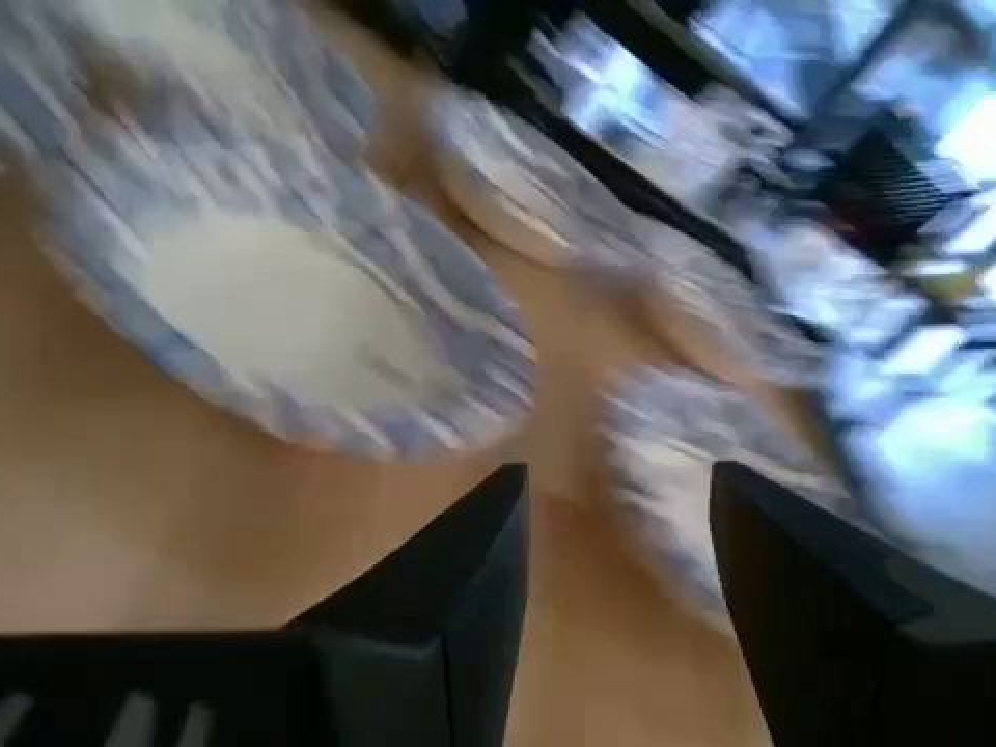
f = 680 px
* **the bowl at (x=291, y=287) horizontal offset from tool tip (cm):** left 13.1
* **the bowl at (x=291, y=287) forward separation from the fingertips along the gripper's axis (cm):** 19.3
